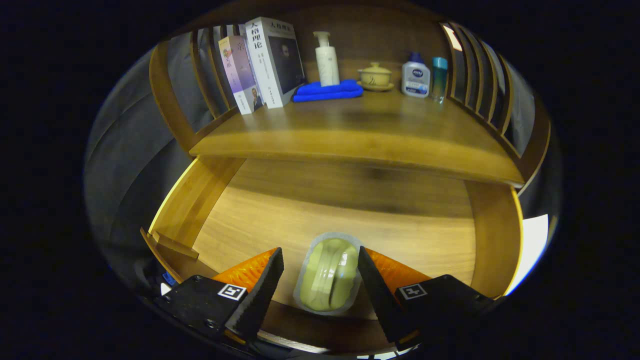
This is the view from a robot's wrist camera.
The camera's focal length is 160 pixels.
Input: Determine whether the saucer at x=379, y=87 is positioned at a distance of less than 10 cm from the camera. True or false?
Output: false
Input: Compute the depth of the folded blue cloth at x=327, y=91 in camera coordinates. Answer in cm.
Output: Around 26.4 cm.
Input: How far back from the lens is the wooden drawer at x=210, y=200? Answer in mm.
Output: It's 259 mm away.
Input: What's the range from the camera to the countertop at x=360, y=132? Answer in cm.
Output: It's 18.0 cm away.
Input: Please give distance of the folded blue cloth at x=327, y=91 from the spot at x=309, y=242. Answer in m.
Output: 0.300 m or so.
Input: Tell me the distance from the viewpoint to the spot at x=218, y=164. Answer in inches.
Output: Close to 10.8 in.
